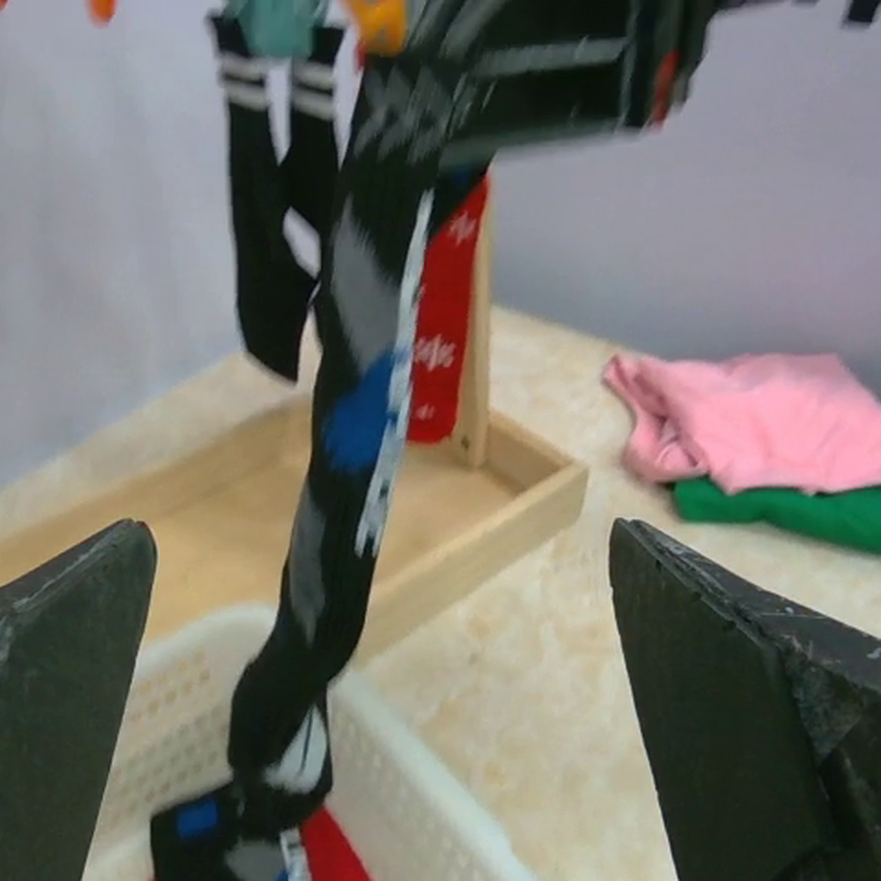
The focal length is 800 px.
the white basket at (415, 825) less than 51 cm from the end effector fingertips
Yes
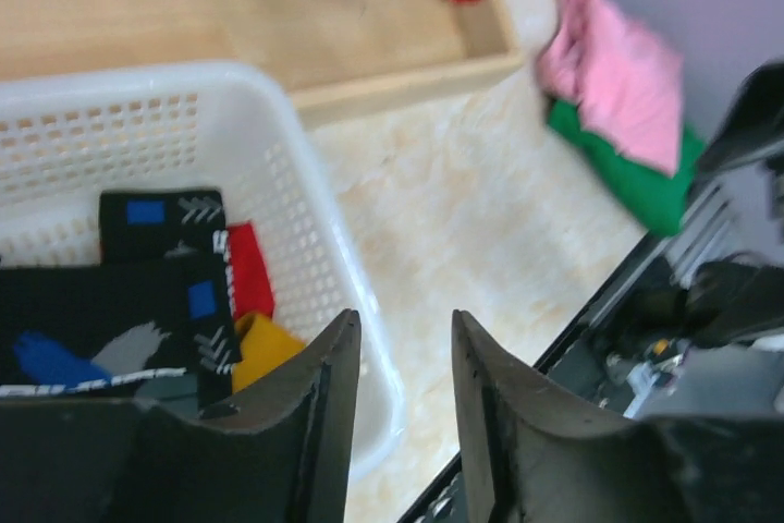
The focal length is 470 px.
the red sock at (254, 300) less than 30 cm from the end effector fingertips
Yes
